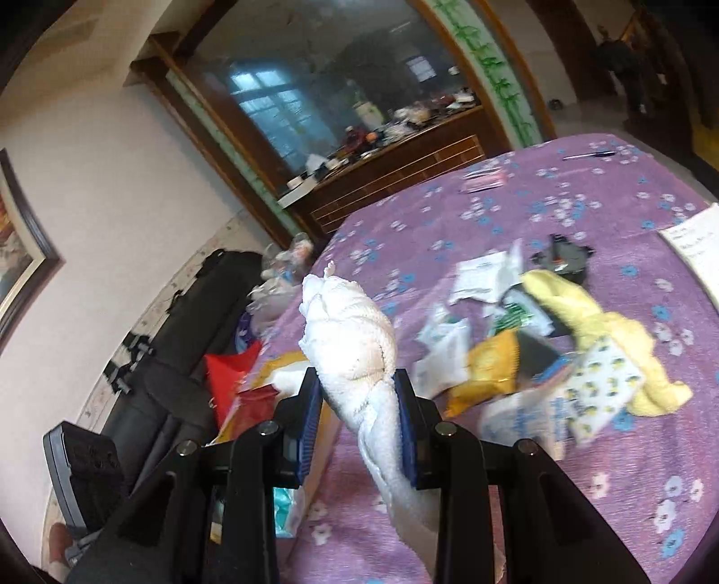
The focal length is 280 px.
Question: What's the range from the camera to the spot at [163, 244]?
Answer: 130.3 cm

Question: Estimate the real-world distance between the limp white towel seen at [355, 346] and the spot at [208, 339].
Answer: 131.0 cm

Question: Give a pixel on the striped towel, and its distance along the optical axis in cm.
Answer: Not in this picture

